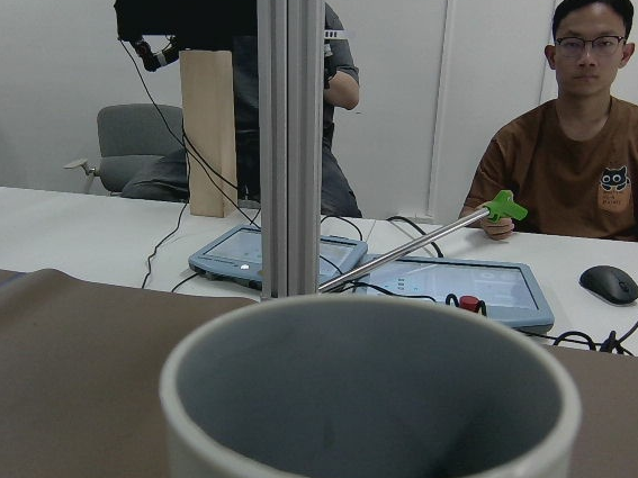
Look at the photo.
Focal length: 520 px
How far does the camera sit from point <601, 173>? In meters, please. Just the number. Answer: 1.327
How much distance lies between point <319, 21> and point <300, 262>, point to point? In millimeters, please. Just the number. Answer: 249
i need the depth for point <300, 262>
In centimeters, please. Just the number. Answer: 57.9
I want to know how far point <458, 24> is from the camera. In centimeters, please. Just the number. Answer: 220.1
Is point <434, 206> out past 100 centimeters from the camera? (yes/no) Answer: Yes
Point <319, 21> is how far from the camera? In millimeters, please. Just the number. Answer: 498
